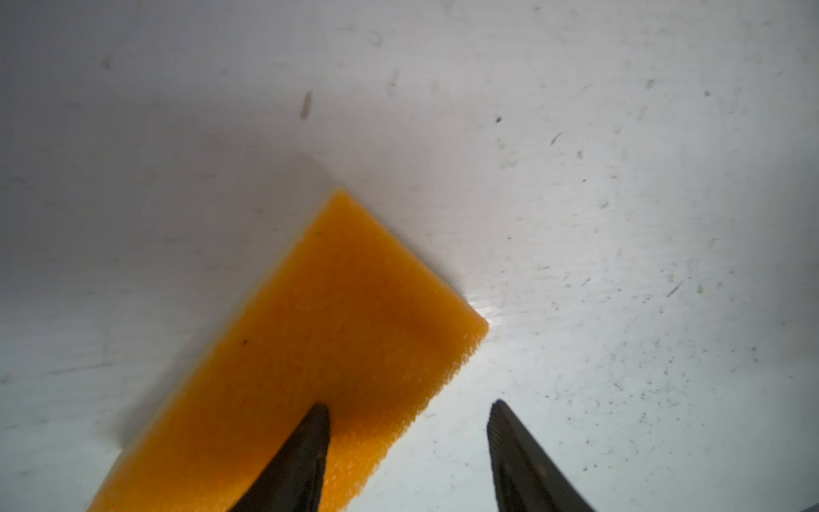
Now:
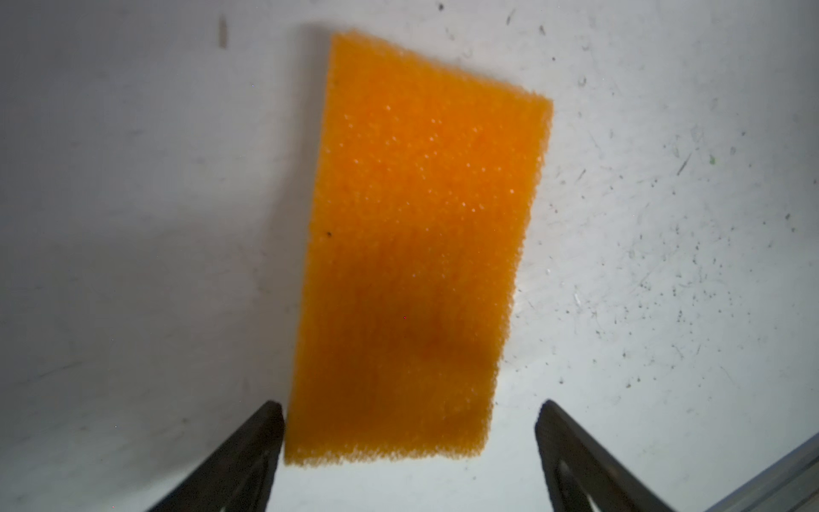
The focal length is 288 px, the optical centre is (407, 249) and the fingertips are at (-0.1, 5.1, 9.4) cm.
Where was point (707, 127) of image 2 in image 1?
[701, 261]
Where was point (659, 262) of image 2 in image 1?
[635, 368]
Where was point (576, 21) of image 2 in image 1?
[611, 153]
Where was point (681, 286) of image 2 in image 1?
[650, 391]
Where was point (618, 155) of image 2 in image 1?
[620, 270]
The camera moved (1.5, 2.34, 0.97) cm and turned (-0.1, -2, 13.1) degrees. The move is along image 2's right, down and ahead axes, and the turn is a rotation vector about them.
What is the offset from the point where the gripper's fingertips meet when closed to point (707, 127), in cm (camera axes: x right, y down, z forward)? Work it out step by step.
Match in image 1: (701, 261)
Lens distortion: small, but non-square pixels can throw off triangulation
Depth by eye ≈ 13.3 cm
Right of the camera ≈ 13.9 cm
Down from the camera ≈ -5.3 cm
Offset = (right, down, depth) − fingertips = (13.9, -5.3, 13.3) − (-0.1, 5.1, 9.4) = (14.0, -10.4, 3.9) cm
Between the fingers? no
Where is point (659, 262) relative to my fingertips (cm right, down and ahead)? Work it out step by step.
Match in image 1: (635, 368)
Lens distortion: small, but non-square pixels can throw off triangulation
Depth by eye ≈ 13.8 cm
Right of the camera = (x − centre x) × depth / focal length = (659 − 407) × 13.8 / 288 = 12.1 cm
Down from the camera = (y − centre y) × depth / focal length = (262 − 249) × 13.8 / 288 = 0.6 cm
Offset = (right, down, depth) − fingertips = (12.1, 0.6, 13.8) − (-0.1, 5.1, 9.4) = (12.2, -4.5, 4.4) cm
Between the fingers? no
